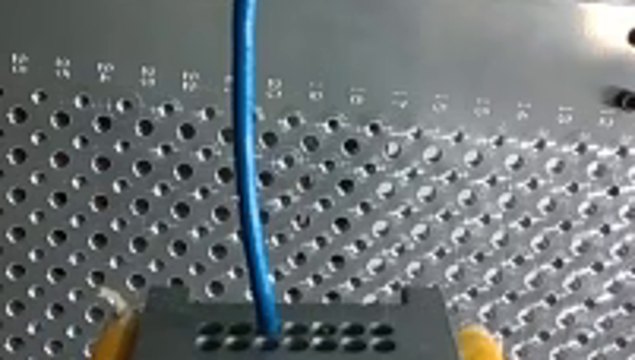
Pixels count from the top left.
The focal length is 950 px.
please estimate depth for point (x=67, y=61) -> 44.4 cm
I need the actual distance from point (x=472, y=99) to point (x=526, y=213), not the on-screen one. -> 6.5 cm
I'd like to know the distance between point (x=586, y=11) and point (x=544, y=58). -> 2.8 cm
